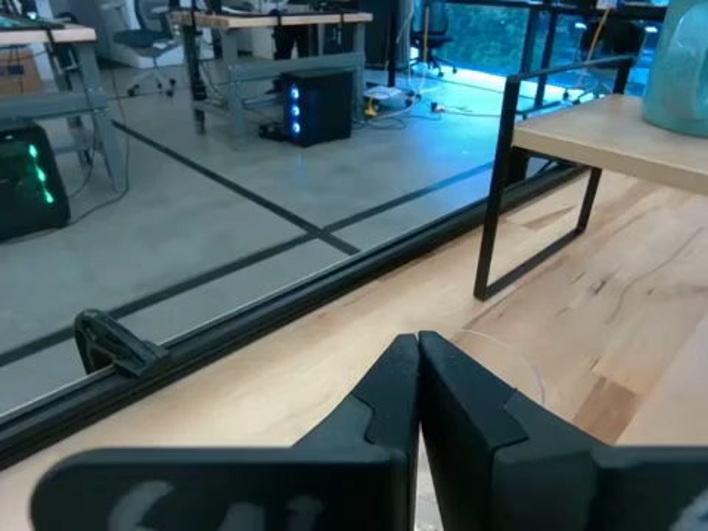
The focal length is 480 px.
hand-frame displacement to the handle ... Right by 182mm, up by 58mm and forward by 212mm
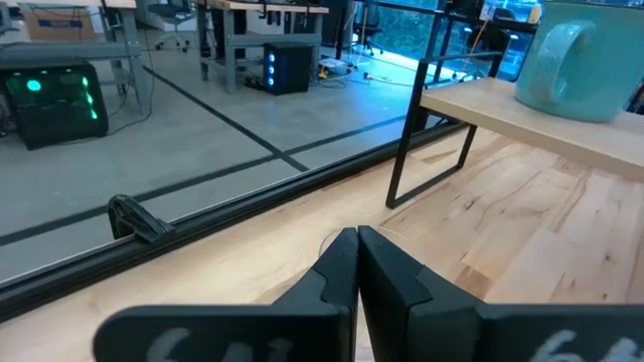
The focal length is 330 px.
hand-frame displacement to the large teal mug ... Right by 216mm, up by 50mm and forward by 206mm
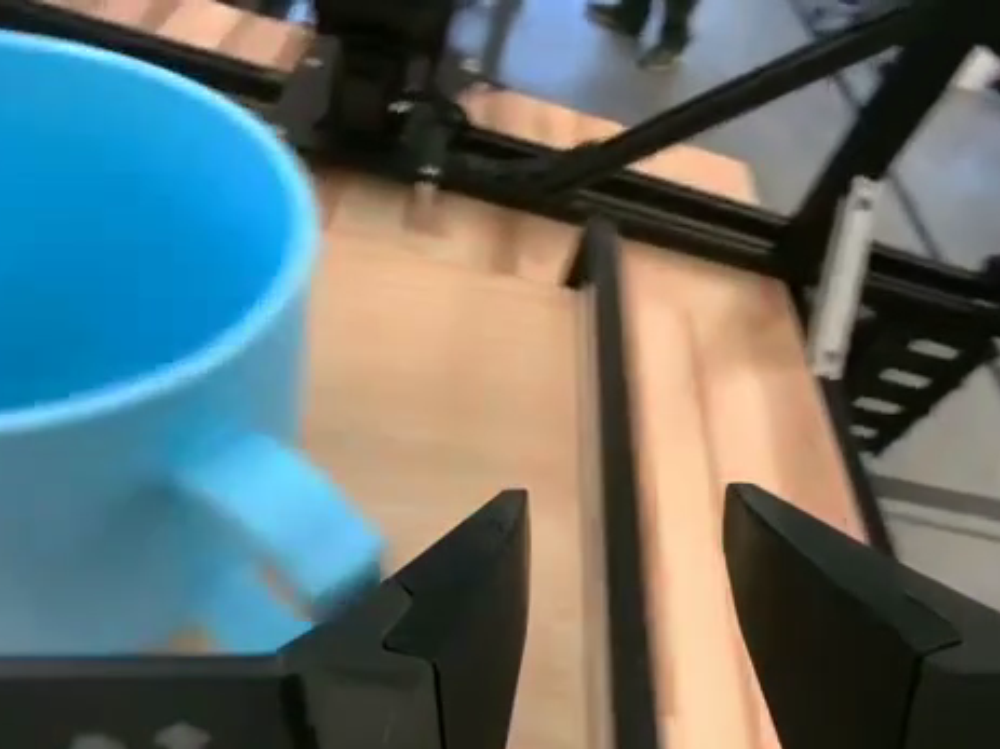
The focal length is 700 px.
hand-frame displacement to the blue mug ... Left by 70mm, up by 13mm and back by 17mm
